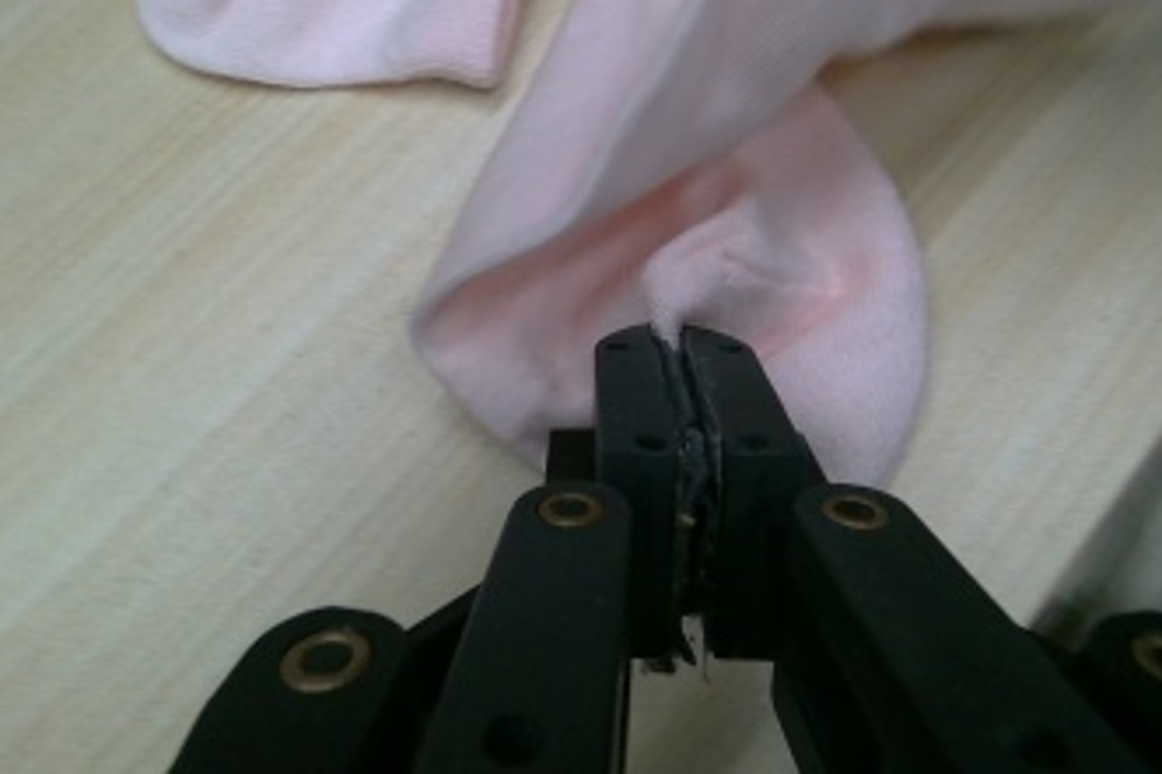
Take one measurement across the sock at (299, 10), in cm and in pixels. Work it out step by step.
Actual size ≈ 6.8 cm
Endpoints: (141, 10), (516, 10)
Apparent size = 516 - 141 = 375 px
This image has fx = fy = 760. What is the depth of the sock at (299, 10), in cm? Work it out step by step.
Distance from the camera = focal length · actual size / apparent size = 760 · 6.8 / 375 = 13.8 cm
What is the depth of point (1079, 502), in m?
0.109
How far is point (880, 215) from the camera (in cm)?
11.8
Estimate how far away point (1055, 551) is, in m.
0.107
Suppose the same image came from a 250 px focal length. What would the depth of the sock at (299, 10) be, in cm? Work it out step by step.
Distance from the camera = focal length · actual size / apparent size = 250 · 6.8 / 375 = 4.5 cm
